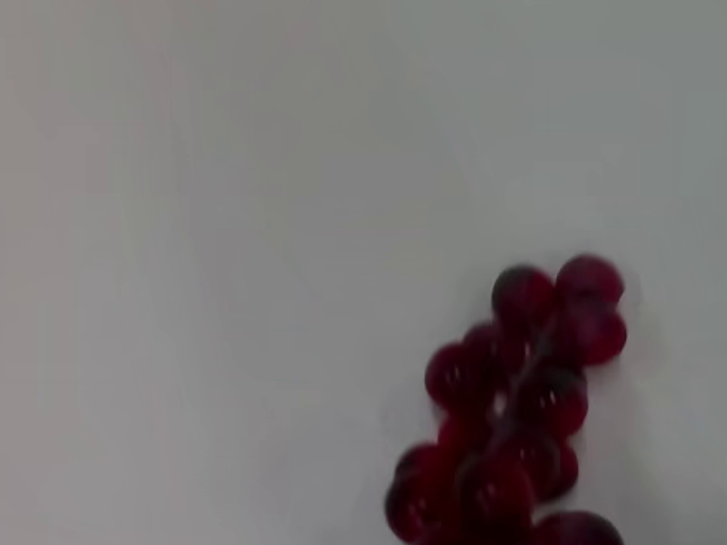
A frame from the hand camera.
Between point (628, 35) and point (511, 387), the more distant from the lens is point (628, 35).
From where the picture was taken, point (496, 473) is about 21 centimetres away.
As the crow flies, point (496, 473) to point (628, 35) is 14 centimetres.
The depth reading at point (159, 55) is 33 centimetres.
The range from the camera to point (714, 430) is 25 centimetres.
